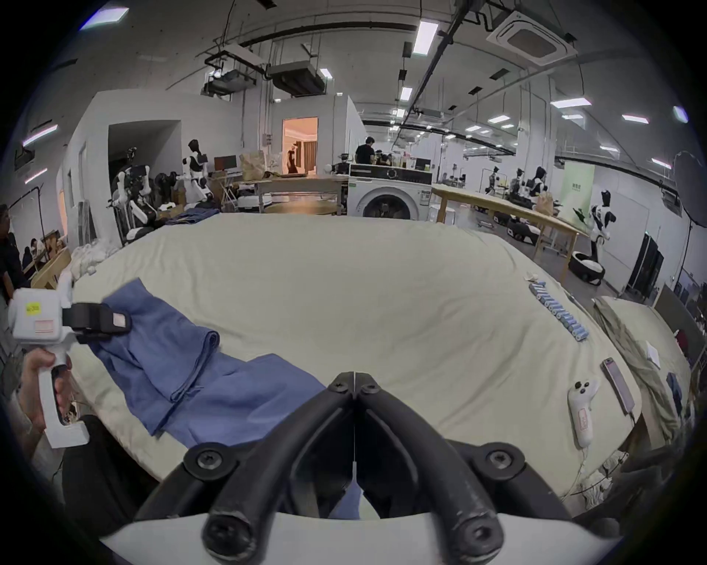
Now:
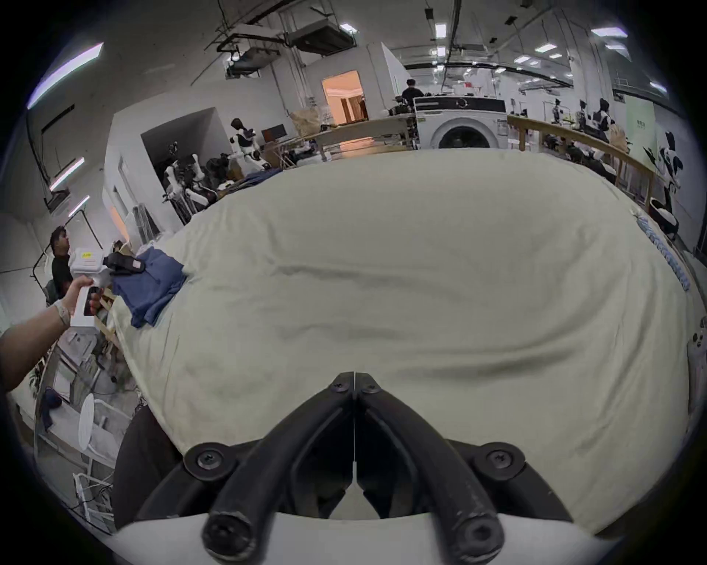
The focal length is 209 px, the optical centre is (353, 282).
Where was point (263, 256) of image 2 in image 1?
[185, 306]
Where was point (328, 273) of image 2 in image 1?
[228, 330]
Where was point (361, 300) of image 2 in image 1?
[244, 353]
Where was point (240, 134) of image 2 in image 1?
[193, 156]
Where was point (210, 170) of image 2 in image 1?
[157, 184]
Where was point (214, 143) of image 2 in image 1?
[168, 158]
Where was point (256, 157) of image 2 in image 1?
[202, 184]
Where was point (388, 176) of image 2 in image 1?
[299, 245]
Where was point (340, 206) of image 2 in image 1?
[250, 271]
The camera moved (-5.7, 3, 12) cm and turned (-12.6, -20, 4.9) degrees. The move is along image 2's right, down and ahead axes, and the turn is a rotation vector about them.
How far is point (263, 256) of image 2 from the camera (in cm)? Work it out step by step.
Match in image 1: (185, 306)
Lens distortion: too large to triangulate
Depth: about 33.0 cm
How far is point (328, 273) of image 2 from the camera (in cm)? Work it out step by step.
Match in image 1: (228, 330)
Lens distortion: too large to triangulate
Depth: about 25.6 cm
